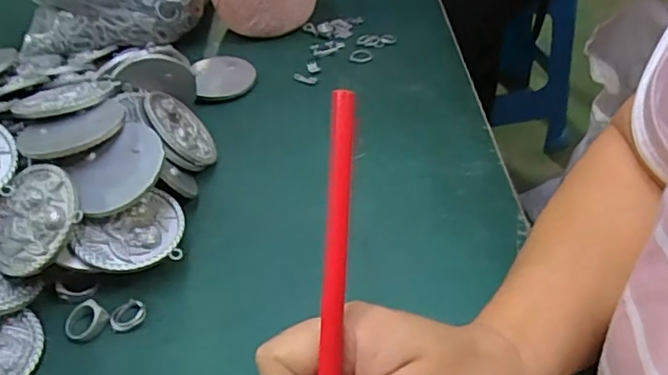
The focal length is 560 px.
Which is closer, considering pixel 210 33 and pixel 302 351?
pixel 302 351

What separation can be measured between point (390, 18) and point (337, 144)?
0.46 metres

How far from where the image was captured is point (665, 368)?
21.1 centimetres

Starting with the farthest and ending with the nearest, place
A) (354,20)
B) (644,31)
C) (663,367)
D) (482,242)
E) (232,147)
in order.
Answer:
(644,31) > (354,20) > (232,147) > (482,242) > (663,367)

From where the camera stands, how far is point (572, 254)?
0.916 ft

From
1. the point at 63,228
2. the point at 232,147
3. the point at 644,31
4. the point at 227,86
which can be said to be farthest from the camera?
the point at 644,31

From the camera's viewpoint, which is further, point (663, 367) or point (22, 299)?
point (22, 299)

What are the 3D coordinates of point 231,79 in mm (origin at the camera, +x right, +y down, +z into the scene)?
(-104, -110, 570)

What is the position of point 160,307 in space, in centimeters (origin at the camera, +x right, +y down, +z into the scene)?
(-11.6, 8.1, 37.7)

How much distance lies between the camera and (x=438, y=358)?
0.686ft

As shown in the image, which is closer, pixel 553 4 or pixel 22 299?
pixel 22 299

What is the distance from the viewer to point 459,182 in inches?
17.50

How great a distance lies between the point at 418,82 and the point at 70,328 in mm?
368

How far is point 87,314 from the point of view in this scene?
14.62 inches

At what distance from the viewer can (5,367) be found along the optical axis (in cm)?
34.1

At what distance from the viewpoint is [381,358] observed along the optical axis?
0.688ft

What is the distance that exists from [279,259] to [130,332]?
0.373ft

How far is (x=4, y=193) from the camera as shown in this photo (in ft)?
1.27

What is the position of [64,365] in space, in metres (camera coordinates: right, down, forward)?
(-0.167, 0.111, 0.350)

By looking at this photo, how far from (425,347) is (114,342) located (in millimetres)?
234

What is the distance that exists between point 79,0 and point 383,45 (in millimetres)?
320

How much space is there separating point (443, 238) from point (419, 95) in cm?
17.8

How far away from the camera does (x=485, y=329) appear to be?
0.24 m
